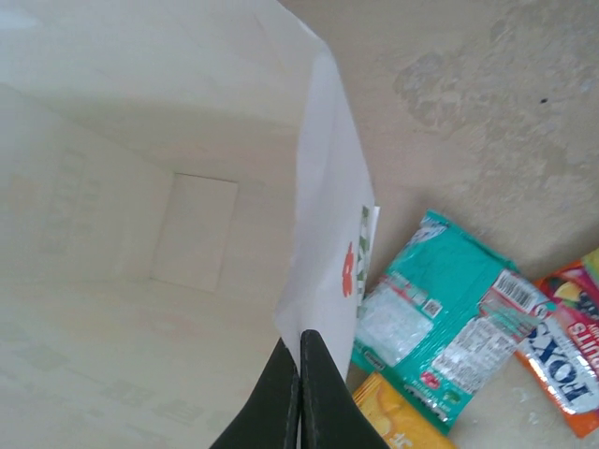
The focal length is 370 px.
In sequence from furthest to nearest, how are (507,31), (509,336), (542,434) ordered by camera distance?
(507,31)
(542,434)
(509,336)

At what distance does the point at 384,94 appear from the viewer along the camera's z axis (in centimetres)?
36.0

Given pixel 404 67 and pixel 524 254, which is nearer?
pixel 524 254

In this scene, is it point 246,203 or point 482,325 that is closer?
point 482,325

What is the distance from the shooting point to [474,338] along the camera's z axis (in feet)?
0.983

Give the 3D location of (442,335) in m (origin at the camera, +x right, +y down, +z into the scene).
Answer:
(0.122, 0.095, 0.303)

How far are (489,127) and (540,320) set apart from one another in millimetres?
180

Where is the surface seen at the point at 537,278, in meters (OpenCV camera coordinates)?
(0.223, 0.052, 0.333)

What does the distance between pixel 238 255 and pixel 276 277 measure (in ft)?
0.146

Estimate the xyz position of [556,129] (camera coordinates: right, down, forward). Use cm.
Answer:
(24.6, -8.7, 34.1)

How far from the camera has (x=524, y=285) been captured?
0.990 feet

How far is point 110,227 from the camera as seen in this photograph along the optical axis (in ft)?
1.043

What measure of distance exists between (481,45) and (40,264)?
42.8 cm

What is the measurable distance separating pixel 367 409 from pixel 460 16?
0.379m

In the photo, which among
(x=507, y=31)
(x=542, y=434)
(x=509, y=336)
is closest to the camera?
(x=509, y=336)

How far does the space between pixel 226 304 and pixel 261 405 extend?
0.295 m

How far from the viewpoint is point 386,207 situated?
352 mm

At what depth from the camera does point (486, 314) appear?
0.299 metres

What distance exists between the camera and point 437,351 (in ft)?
0.998

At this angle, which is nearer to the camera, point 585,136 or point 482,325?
point 482,325

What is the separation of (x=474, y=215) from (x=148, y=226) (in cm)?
31.5

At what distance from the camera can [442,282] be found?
0.306 metres

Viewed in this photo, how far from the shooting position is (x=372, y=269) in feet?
1.140
